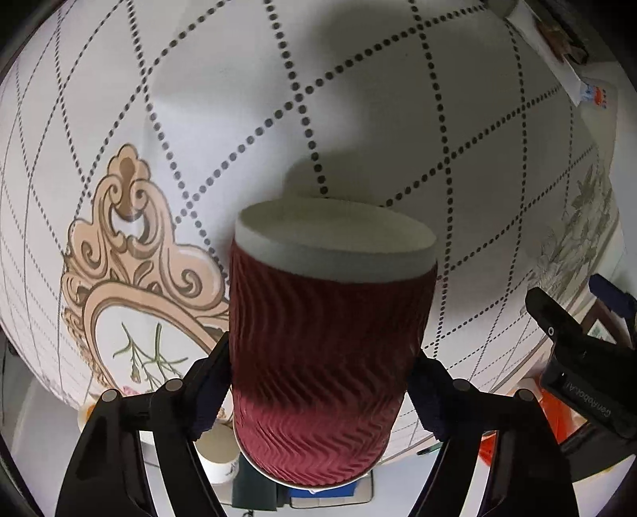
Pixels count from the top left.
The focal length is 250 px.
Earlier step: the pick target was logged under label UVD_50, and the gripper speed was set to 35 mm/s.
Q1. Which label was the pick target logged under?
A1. UVD_50

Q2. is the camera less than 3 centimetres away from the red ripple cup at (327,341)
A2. no

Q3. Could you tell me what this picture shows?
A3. A black gripper is holding a red, wavy-textured cup with a white rim over a pale cloth patterned with dotted lines and an ornate frame design, with other items around the edges.

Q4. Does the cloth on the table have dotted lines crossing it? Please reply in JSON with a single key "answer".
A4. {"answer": "yes"}

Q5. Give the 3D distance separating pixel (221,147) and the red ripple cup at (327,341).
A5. about 8.2 centimetres

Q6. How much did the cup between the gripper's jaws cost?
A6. Can't tell from the photo.

